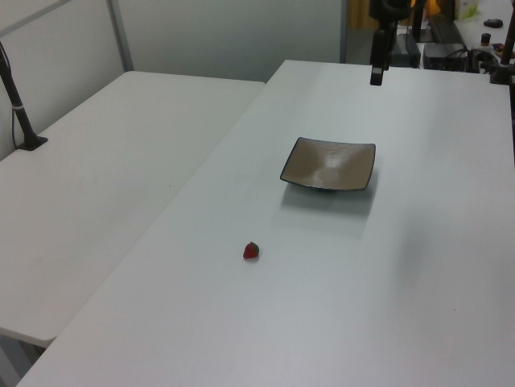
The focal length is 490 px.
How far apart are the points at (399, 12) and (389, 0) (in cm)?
2.8
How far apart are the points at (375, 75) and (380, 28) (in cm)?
8.3
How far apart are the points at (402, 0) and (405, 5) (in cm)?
1.2
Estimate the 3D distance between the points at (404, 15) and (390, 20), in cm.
2.7
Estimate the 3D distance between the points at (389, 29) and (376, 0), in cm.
5.6
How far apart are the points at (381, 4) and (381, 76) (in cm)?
12.7
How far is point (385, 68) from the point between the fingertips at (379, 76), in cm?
4.4
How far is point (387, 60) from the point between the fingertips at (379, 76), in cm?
4.8
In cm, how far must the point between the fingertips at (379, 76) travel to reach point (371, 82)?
5.0
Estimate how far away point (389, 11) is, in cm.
87.2
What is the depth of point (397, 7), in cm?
86.8
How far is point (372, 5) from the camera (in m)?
0.889
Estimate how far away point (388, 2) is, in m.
0.865
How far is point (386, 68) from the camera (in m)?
1.004
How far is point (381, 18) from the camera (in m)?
0.883
